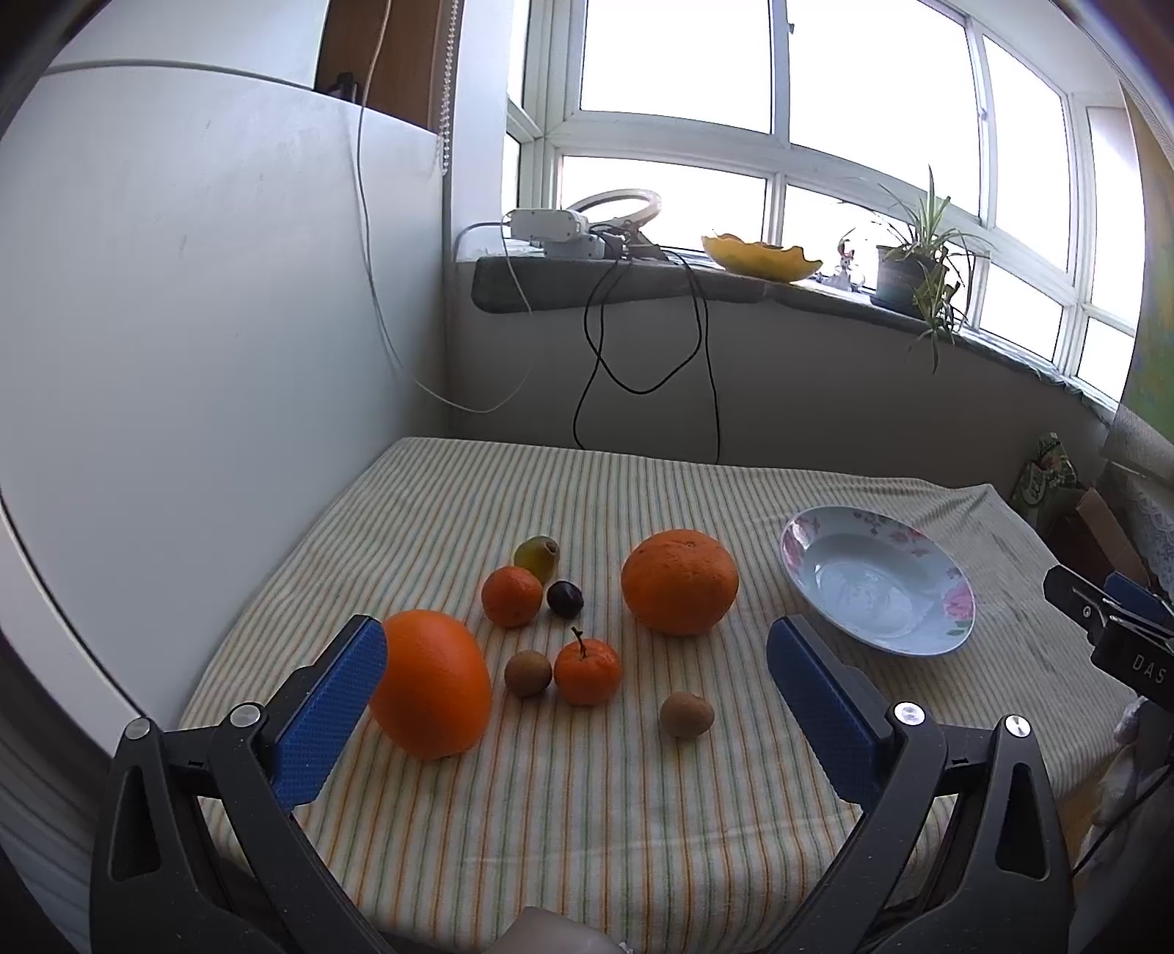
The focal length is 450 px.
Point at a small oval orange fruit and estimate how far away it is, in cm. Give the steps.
Location: (511, 594)
Edge pixels: (489, 618), (533, 574)
Size in the image = √((533 − 489)² + (618 − 574)²) = 62 px
Physical size ≈ 4.0 cm
Distance from the camera = focal length × physical size / size in the image = 450 × 4.0 / 62 = 29.0 cm
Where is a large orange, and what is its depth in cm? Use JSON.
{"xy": [430, 704], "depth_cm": 17.6}
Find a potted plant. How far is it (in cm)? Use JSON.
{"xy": [919, 276], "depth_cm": 48.8}
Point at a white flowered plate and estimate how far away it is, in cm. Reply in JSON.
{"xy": [878, 577], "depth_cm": 31.5}
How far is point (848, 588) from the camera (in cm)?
30.6
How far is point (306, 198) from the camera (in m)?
0.274
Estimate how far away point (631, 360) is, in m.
0.630
